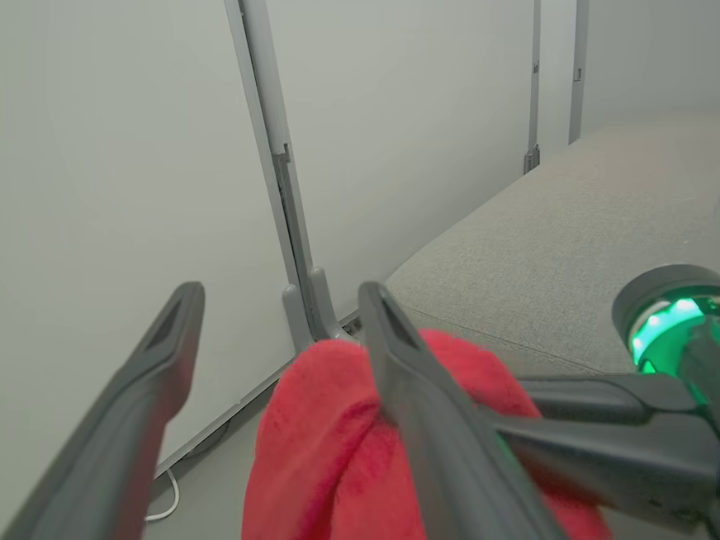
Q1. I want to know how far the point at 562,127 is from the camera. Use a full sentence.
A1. The point at 562,127 appears at a camera distance of 149.2 cm.

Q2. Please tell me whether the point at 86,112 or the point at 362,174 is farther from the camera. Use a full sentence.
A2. In terms of distance to the camera, between the point at 86,112 and the point at 362,174 the larger belongs to the point at 362,174.

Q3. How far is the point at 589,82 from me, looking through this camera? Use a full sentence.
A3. From the lens, the point at 589,82 is about 138.6 cm away.

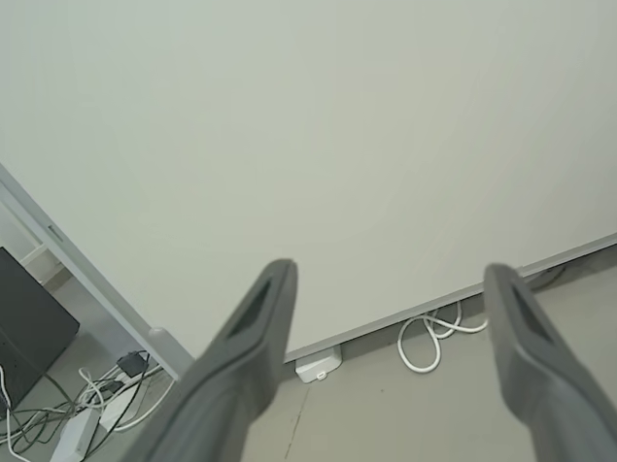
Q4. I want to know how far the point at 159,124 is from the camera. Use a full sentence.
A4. The point at 159,124 appears at a camera distance of 77.7 cm.

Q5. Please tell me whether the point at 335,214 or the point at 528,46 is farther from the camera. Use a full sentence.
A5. In terms of distance to the camera, between the point at 335,214 and the point at 528,46 the larger belongs to the point at 335,214.

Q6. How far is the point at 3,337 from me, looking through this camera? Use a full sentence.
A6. From the lens, the point at 3,337 is about 192.8 cm away.

